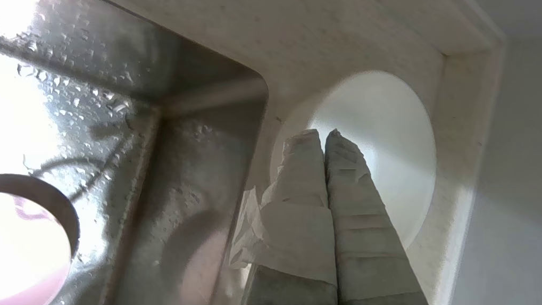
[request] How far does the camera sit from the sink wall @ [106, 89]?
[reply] 378 millimeters
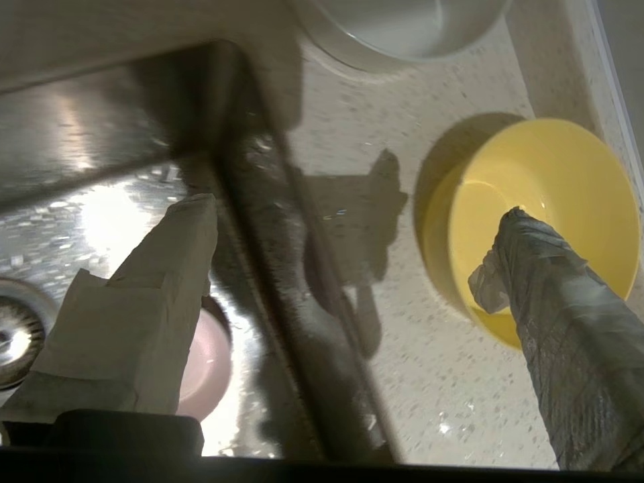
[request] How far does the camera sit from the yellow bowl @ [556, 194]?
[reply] 277 millimeters
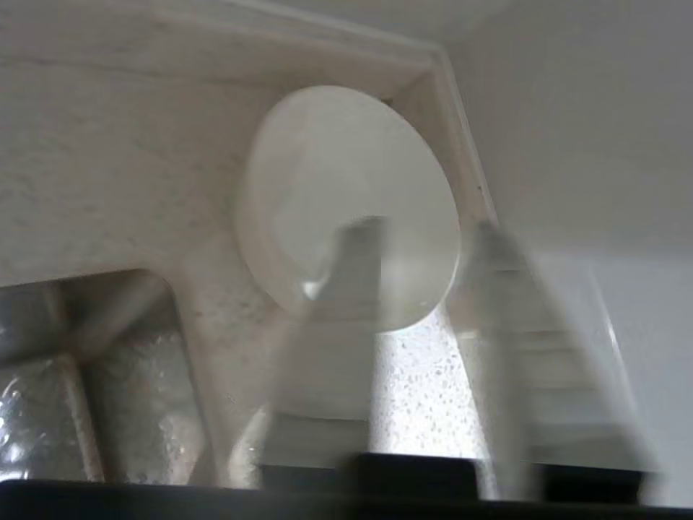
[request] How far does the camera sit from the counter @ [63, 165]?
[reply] 191 millimeters
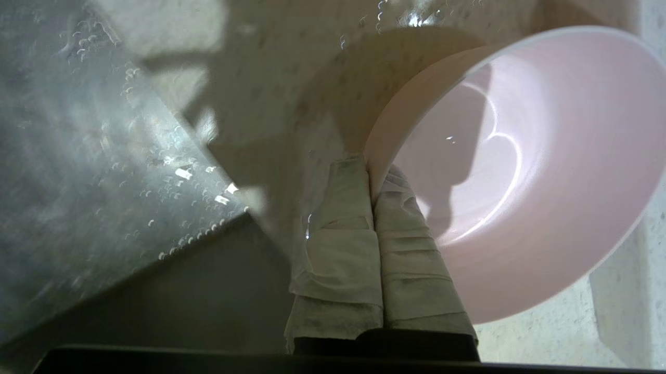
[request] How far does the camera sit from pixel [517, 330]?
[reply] 234 millimeters
